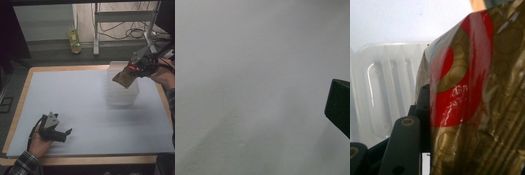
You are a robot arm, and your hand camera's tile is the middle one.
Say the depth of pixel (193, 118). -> About 13.2 centimeters
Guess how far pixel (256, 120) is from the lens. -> About 13.5 centimeters
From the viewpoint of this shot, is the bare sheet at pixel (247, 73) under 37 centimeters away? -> Yes
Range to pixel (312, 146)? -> About 12.6 centimeters
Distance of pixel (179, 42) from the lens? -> About 19.0 centimeters
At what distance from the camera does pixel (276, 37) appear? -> About 20.0 centimeters
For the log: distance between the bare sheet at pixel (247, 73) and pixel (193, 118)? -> About 7.0 centimeters
